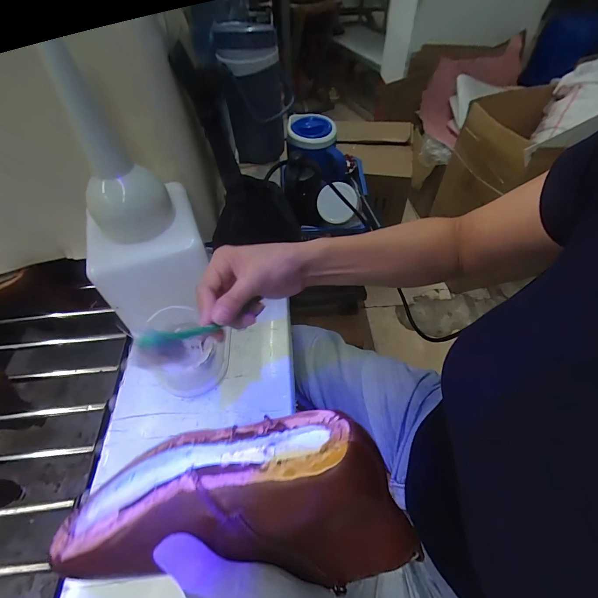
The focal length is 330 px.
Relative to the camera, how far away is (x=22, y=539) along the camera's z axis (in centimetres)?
50.7

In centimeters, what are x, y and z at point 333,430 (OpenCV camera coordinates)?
(2.2, 8.6, 21.2)

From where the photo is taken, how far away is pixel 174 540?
0.656 feet

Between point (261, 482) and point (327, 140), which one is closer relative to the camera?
point (261, 482)

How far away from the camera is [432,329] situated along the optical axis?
4.558ft

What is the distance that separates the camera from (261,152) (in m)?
0.77

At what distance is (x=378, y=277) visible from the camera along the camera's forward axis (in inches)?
14.44

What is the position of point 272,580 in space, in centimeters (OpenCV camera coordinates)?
(-1.7, 17.9, 20.6)

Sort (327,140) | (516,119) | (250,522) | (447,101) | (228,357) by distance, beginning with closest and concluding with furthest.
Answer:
1. (250,522)
2. (228,357)
3. (327,140)
4. (516,119)
5. (447,101)

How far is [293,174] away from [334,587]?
68.6cm

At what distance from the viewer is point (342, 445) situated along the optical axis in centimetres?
19.9

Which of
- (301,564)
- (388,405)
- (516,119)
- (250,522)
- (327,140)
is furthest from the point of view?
(516,119)

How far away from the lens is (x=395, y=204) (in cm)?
118.4

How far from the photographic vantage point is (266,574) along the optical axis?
20.7cm

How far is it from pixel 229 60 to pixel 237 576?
29.57 inches

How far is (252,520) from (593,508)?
0.23 meters

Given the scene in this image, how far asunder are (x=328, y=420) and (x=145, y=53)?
43.1cm

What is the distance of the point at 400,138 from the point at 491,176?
0.32 metres

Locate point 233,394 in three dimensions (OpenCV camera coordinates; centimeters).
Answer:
(-8.7, 12.6, 43.1)

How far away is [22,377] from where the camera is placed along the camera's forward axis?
0.49 meters

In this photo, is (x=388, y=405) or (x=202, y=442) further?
(x=388, y=405)

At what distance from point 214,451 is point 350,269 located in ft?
0.71

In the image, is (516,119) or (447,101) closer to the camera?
(516,119)
